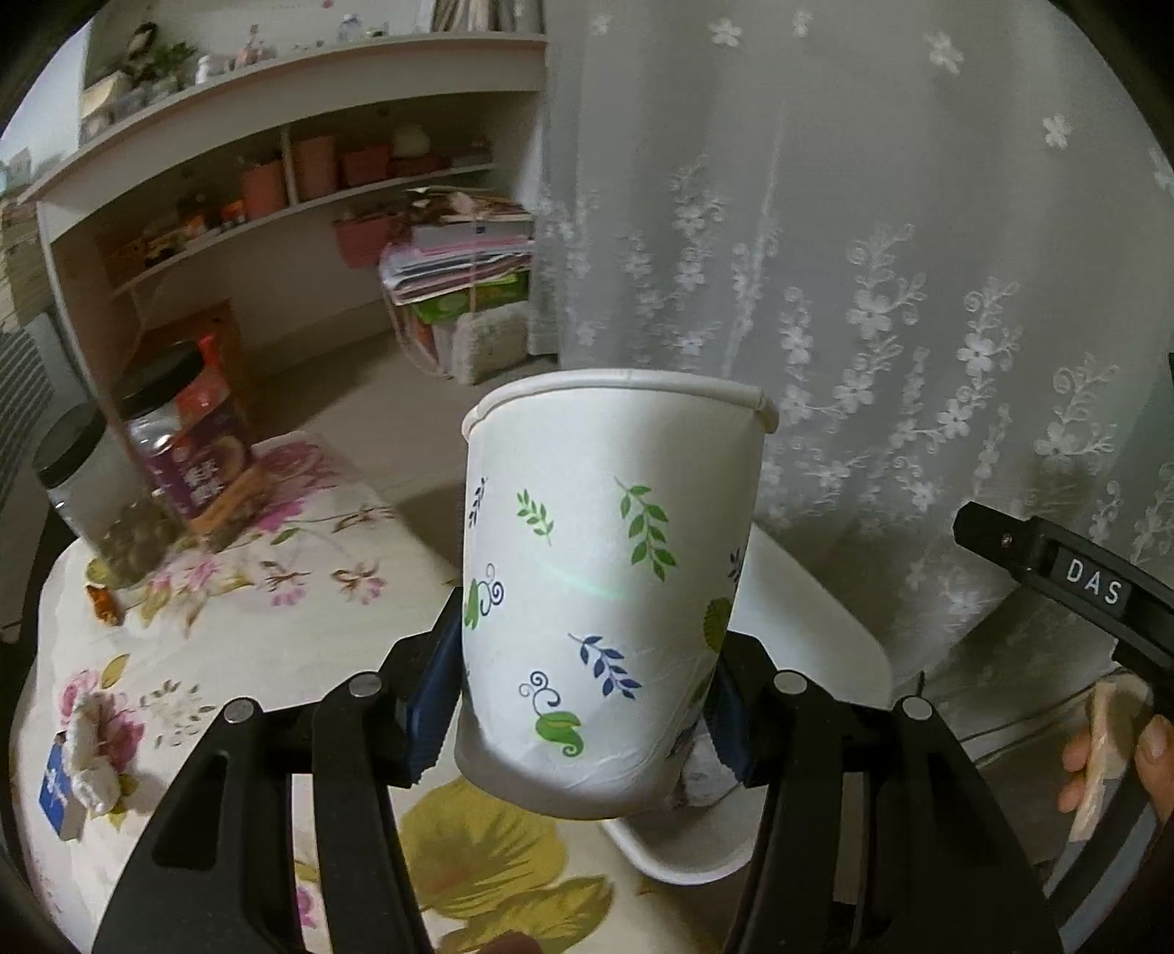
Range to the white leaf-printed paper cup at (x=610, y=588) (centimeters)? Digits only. 7.3
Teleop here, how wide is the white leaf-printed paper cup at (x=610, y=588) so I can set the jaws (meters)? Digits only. 0.053
